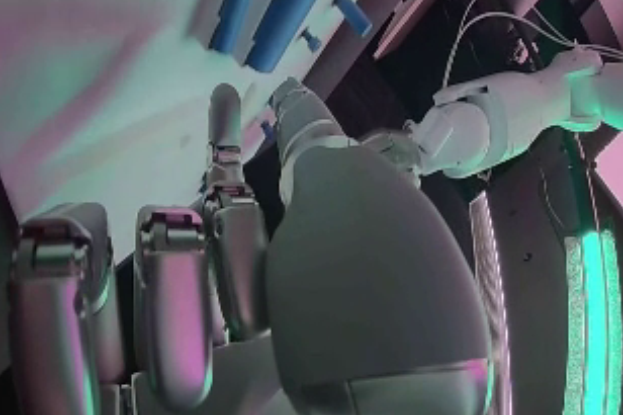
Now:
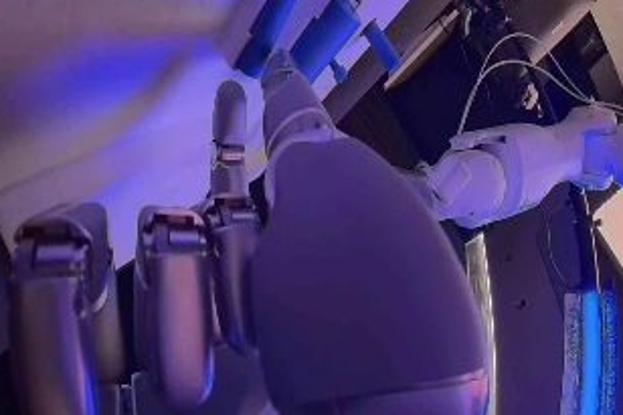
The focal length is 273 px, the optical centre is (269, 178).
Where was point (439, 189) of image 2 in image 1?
[424, 142]
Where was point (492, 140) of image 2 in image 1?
[475, 91]
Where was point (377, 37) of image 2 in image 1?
[347, 6]
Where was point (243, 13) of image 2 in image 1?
[212, 2]
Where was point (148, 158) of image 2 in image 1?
[142, 144]
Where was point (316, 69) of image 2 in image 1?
[285, 40]
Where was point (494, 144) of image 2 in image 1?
[477, 95]
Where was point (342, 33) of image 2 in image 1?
[304, 4]
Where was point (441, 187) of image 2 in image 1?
[425, 140]
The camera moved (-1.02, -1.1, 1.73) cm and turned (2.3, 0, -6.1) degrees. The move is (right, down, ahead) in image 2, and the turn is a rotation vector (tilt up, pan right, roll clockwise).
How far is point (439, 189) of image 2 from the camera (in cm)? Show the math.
Same point in image 1: (424, 142)
Lens distortion: too large to triangulate
Estimated depth ≈ 29.0 cm
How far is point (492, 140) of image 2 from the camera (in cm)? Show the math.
Same point in image 1: (475, 91)
Lens distortion: too large to triangulate
Estimated depth ≈ 30.6 cm
